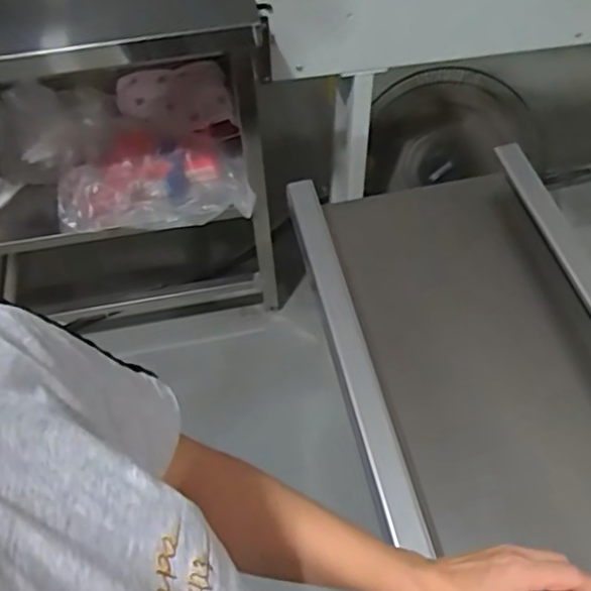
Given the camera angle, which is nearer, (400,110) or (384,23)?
(384,23)

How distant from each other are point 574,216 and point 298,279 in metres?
0.970

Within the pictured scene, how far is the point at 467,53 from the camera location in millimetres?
1298

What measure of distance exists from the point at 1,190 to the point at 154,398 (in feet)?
4.060

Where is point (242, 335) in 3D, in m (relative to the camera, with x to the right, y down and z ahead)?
(-0.147, 0.110, 1.739)

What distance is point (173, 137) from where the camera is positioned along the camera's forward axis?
4.900ft

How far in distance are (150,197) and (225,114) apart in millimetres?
292

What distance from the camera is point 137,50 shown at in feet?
3.497

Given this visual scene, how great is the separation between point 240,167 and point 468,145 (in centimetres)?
61.3

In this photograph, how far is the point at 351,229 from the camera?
0.854 metres

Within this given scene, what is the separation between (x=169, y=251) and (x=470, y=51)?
974mm

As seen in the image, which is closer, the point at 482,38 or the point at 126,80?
the point at 482,38

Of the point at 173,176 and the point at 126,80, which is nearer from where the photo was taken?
the point at 173,176

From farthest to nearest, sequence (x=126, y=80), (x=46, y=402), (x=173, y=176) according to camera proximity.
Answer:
(x=126, y=80)
(x=173, y=176)
(x=46, y=402)

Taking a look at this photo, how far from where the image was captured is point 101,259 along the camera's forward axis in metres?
1.823

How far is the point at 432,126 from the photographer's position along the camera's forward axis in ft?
5.358

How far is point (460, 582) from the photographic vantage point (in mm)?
461

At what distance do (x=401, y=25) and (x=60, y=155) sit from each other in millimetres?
811

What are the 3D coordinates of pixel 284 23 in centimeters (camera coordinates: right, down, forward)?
(-2.0, -50.4, 116.2)

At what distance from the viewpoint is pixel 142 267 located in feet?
6.025

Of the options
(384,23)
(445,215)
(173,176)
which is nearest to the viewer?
(445,215)

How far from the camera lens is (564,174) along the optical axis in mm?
2015

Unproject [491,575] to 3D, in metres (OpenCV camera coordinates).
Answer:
(0.144, 0.206, 0.461)
